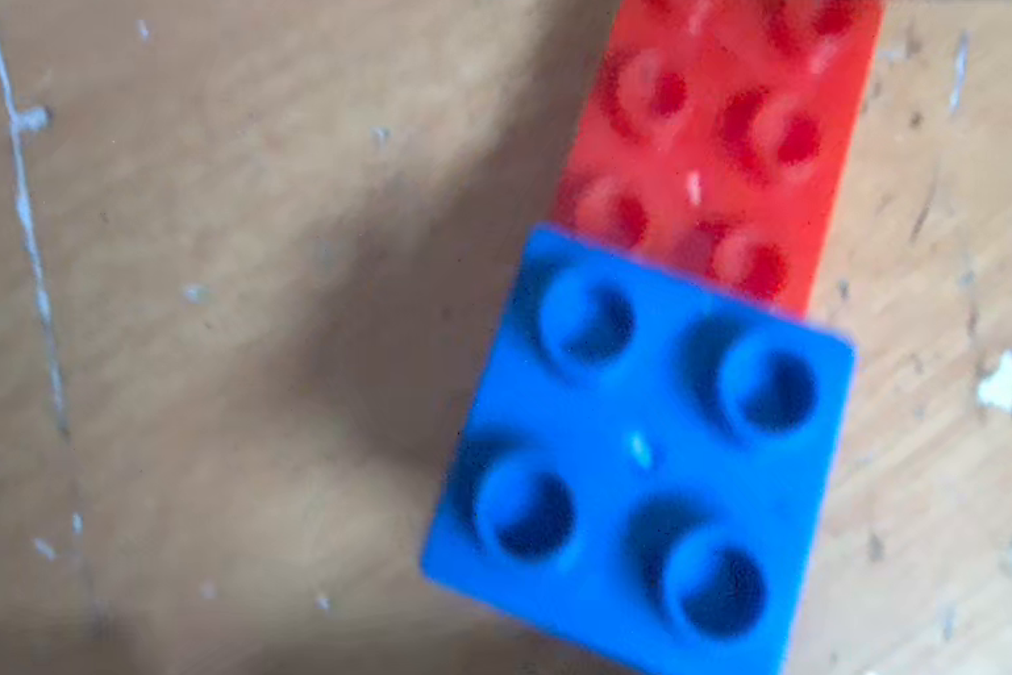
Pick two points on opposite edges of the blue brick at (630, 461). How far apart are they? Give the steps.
True size: about 3.3 cm
Edge pixels: (473, 407), (816, 526)
Size in the image = sqrt((816 - 473)^2 + (526 - 407)^2) = 363 px
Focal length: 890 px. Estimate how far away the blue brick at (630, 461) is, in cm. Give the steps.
Depth = focal length * true size / size in the image = 890 * 3.3 / 363 = 8.1 cm
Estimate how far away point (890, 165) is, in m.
0.13
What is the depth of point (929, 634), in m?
0.11
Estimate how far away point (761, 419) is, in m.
0.09
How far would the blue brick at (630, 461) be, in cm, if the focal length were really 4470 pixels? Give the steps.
Depth = focal length * true size / size in the image = 4470 * 3.3 / 363 = 40.6 cm
